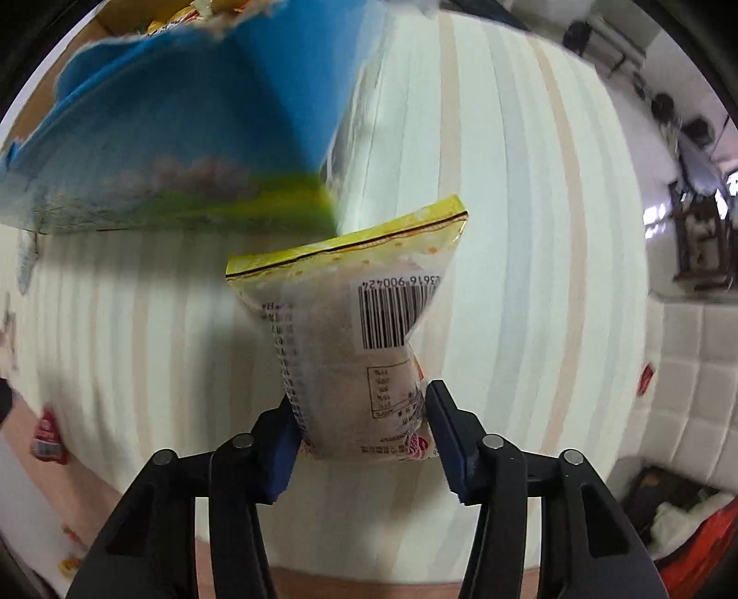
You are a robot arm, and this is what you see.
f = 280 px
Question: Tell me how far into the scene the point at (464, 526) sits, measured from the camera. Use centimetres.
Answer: 12.2 centimetres

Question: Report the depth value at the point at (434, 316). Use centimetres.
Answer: 12.6 centimetres

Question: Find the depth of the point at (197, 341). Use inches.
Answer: 5.2 inches

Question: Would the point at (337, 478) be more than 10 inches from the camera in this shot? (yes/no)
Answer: no

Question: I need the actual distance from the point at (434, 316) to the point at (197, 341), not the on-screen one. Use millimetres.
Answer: 121 millimetres

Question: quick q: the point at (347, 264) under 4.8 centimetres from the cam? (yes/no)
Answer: no

